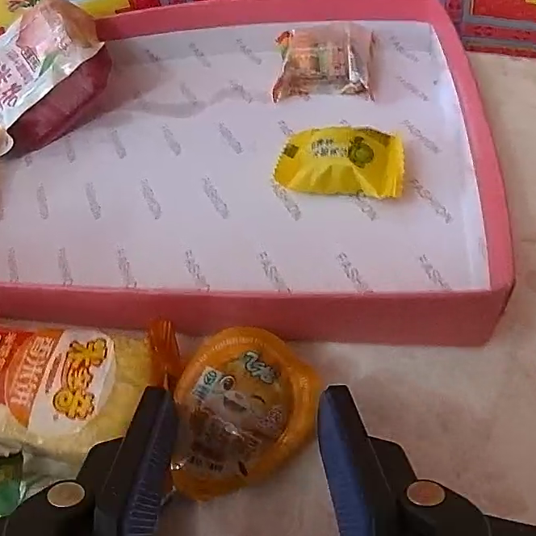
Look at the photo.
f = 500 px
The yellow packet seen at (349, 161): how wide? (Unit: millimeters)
Probably around 24 mm.
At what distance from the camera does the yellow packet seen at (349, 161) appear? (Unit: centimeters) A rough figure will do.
16 cm or so.
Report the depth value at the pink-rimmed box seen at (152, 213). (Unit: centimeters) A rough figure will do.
The depth is 19 cm.
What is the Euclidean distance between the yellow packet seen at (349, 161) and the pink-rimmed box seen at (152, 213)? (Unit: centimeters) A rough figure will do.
Around 8 cm.
